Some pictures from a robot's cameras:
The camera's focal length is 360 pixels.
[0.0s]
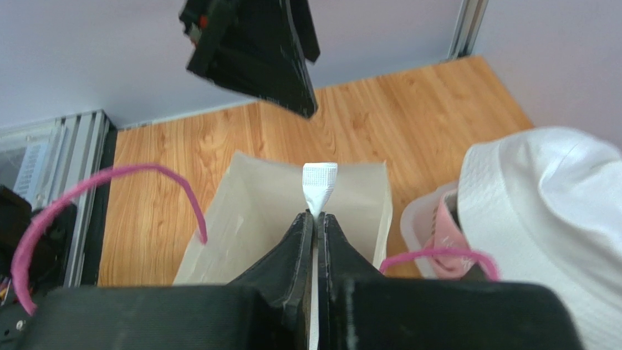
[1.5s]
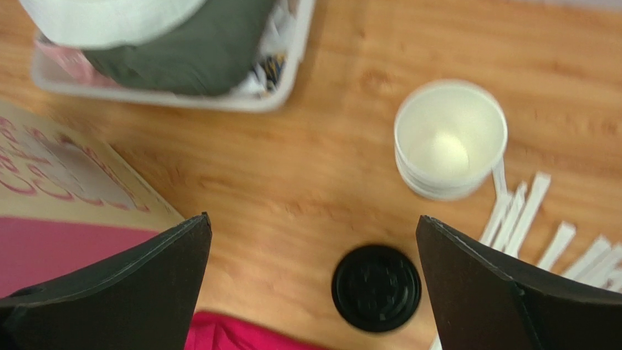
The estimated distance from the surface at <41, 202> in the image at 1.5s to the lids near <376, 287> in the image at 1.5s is 30.6 cm.
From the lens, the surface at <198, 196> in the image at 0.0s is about 56.7 cm away.
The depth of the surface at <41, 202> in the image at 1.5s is 27.1 cm.
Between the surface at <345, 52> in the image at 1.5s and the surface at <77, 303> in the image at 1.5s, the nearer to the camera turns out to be the surface at <77, 303> in the image at 1.5s.
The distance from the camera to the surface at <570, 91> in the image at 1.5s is 42.2 cm.
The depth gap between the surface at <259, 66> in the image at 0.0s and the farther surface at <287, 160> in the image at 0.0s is 37.1 cm.
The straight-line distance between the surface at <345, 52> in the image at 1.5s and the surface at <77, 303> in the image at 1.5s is 47.4 cm.
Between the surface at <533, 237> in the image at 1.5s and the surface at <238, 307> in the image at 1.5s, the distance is 35.1 cm.
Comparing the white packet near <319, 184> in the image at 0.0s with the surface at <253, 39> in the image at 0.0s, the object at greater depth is the surface at <253, 39> in the image at 0.0s.
